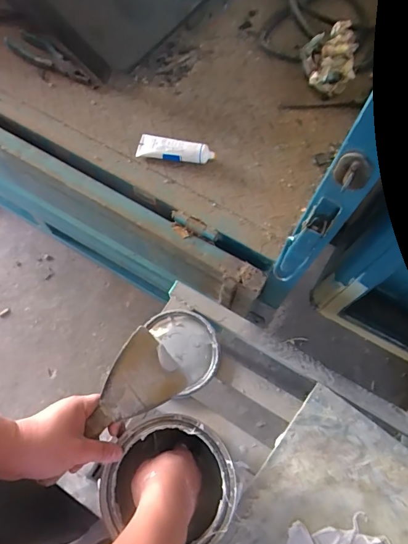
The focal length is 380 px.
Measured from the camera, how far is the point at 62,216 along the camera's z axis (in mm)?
988

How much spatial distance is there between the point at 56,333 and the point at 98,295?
199 mm

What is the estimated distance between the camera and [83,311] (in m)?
1.405

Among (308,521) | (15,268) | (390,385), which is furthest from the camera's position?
(15,268)

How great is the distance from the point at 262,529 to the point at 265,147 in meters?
0.669

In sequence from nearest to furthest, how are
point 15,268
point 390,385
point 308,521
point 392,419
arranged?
point 308,521 → point 392,419 → point 390,385 → point 15,268

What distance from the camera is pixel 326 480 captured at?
0.567 m

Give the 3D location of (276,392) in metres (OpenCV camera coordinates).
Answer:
(0.119, 0.199, 0.627)

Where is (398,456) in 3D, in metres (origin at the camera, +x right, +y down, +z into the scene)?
(0.297, 0.282, 0.582)

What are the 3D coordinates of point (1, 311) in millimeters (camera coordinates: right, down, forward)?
(-745, 144, 1398)

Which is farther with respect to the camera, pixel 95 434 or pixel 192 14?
pixel 192 14

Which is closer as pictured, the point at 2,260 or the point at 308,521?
the point at 308,521

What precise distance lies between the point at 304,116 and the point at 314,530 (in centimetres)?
75.2

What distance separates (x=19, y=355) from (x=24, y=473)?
1025mm

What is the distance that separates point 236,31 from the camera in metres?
0.925

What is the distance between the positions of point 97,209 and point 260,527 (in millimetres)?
622

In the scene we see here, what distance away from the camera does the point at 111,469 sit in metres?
0.447

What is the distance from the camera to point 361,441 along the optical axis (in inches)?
23.19

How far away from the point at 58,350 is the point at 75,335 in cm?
7.6

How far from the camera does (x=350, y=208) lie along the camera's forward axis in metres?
0.449

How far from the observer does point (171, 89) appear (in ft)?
2.727

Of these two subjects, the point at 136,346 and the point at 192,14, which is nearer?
the point at 136,346

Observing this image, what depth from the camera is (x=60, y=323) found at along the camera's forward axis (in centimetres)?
139.1
